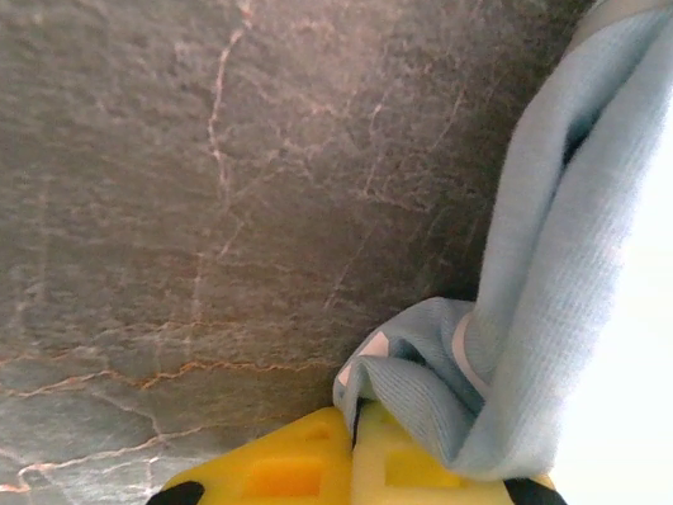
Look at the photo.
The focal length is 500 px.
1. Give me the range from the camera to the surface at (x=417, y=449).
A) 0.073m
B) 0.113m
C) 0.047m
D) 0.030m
A) 0.073m
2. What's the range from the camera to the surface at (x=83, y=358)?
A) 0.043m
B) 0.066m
B) 0.066m
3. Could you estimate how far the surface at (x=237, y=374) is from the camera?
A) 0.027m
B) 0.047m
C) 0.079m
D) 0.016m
C) 0.079m
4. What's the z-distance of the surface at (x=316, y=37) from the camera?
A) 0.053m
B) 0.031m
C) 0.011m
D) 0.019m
A) 0.053m
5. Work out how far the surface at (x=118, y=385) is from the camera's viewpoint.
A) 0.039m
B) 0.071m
B) 0.071m
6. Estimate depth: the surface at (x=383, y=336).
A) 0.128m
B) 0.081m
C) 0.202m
B) 0.081m
